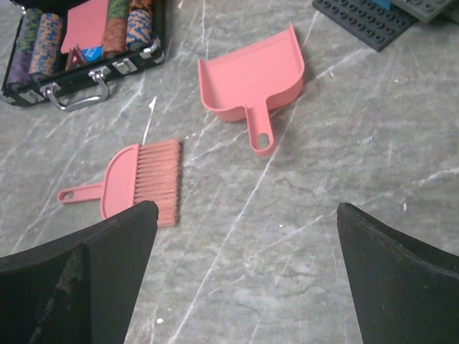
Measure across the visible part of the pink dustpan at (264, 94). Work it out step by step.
True span ≈ 11.3 cm
Endpoints: (217, 114), (302, 80)
Apparent span = √((302 − 217)² + (114 − 80)²) = 92 px
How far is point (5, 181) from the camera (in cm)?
49.7
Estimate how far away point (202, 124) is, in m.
0.43
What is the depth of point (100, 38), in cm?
51.0
